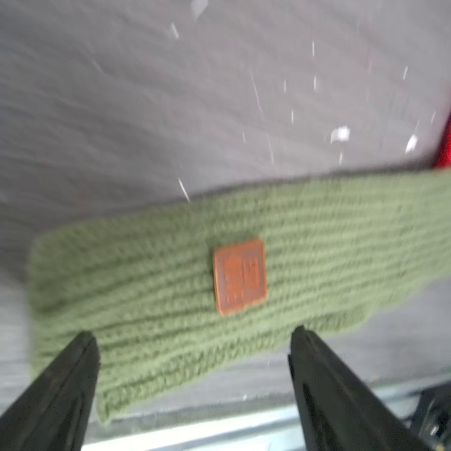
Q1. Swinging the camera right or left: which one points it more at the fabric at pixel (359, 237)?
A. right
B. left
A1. A

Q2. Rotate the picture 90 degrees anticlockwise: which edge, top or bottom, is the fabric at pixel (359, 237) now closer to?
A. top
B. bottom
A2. A

